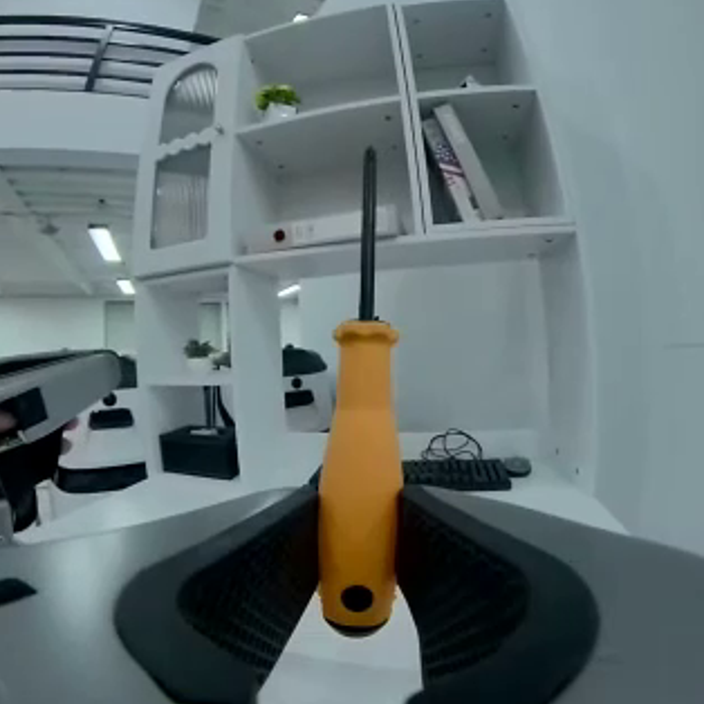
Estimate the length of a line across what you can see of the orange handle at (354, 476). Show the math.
Actual span ≈ 2.6 cm
Edges: (322, 474), (403, 480)
Span in the image = √((403 − 322)² + (480 − 474)²) = 81 px
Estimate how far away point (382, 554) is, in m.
0.095
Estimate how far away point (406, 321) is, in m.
1.399
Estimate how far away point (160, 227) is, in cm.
75.5
